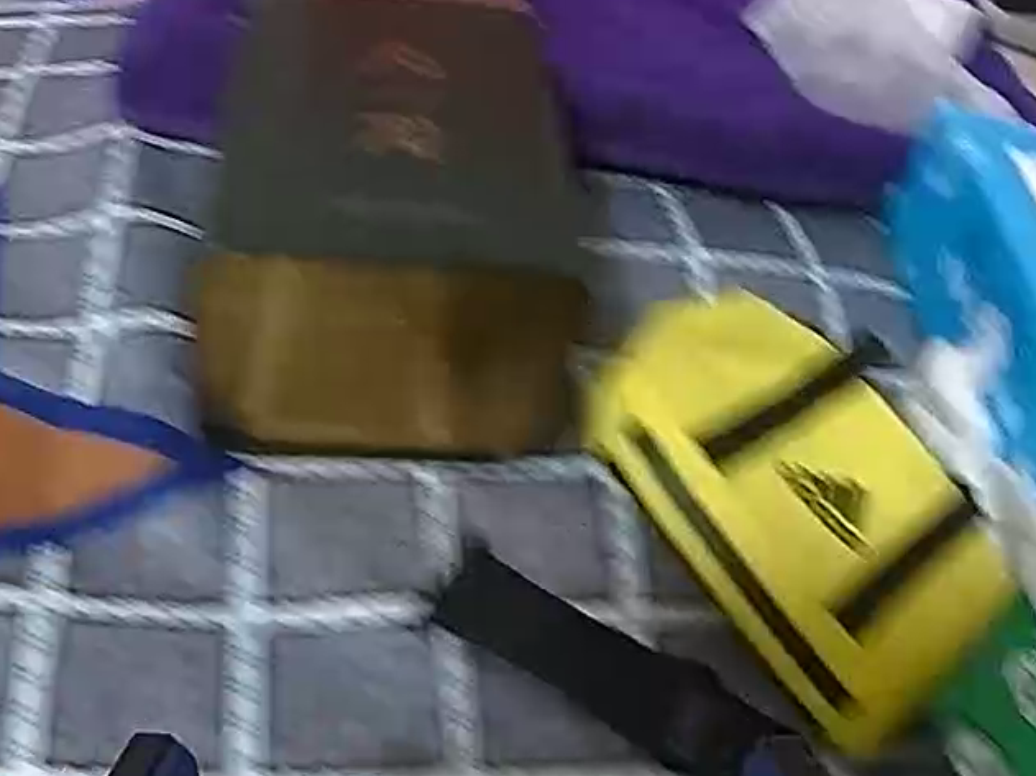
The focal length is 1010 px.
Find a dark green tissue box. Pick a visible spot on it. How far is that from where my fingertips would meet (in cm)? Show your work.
Where the fingertips would meet: pixel (467, 758), depth ≈ 13.1 cm
Dark green tissue box: pixel (389, 227), depth ≈ 18.8 cm
Ahead = object depth - fingertip depth = 18.8 - 13.1 = 5.7 cm
Right of the fingertips ≈ -1.5 cm
Down from the fingertips ≈ -8.6 cm
Distance = √(ahead² + right² + down²) = √(5.7² + (-1.5)² + (-8.6)²) = 10.4 cm
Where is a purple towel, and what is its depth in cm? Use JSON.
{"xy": [652, 13], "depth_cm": 37.9}
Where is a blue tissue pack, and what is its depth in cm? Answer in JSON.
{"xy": [1030, 325], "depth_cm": 23.5}
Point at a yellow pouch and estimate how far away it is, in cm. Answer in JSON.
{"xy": [800, 489], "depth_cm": 22.2}
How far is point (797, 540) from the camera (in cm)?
21.3
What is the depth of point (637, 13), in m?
0.38
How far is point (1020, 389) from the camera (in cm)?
23.9
